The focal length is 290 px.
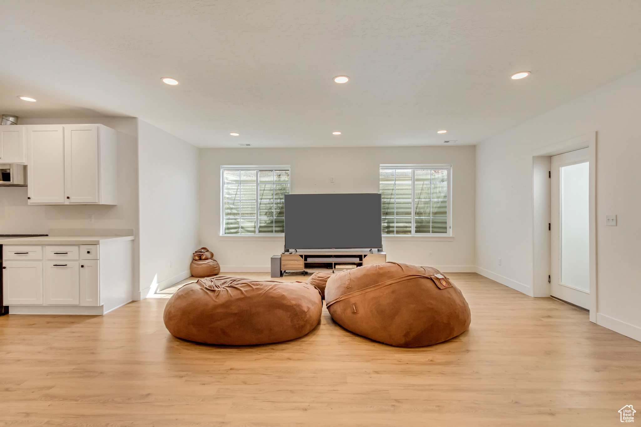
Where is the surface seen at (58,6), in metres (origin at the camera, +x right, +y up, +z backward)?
(-1.62, 1.28, -1.79)

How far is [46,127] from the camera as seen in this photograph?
362cm

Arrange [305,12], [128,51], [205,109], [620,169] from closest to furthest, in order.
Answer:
[305,12]
[128,51]
[620,169]
[205,109]

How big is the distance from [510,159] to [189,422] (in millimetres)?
5185

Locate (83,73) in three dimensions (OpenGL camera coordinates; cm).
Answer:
(-220, 129, -268)

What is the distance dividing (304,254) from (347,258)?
0.81 meters

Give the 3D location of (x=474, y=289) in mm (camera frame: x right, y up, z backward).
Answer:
(2364, -1164, -4445)

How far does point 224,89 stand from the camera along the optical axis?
120 inches

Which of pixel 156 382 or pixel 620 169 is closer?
pixel 156 382

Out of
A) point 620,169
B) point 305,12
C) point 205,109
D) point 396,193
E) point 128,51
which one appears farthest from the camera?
point 396,193

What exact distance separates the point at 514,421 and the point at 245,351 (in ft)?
6.28

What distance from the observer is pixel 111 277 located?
11.6ft

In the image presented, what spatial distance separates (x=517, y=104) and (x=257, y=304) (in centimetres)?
374

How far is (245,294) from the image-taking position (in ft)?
8.57

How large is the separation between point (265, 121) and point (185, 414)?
3.50m

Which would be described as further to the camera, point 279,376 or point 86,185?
point 86,185

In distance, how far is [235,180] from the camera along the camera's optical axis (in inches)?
237

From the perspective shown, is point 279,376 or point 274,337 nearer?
point 279,376

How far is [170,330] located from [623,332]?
4301mm

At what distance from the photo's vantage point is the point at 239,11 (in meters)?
1.84

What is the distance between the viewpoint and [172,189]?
4832 millimetres

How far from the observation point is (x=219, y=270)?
5672 mm

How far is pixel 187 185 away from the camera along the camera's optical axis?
17.6 ft
